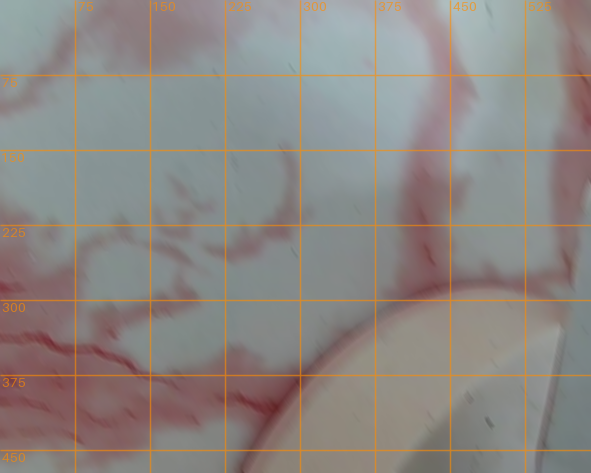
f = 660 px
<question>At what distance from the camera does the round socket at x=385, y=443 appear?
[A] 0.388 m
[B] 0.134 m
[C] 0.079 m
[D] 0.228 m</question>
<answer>C</answer>
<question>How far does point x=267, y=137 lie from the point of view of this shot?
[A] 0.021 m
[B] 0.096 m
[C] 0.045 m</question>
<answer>B</answer>
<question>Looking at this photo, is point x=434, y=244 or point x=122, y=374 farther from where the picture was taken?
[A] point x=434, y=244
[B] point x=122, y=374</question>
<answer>A</answer>
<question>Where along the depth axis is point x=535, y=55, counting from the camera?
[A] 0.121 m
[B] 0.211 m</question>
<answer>A</answer>
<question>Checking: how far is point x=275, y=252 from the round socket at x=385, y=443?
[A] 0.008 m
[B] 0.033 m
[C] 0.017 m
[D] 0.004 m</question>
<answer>B</answer>
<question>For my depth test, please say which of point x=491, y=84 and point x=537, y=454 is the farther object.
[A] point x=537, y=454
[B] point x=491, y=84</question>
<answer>B</answer>
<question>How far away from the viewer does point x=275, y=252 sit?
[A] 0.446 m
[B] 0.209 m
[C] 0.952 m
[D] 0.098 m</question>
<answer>D</answer>
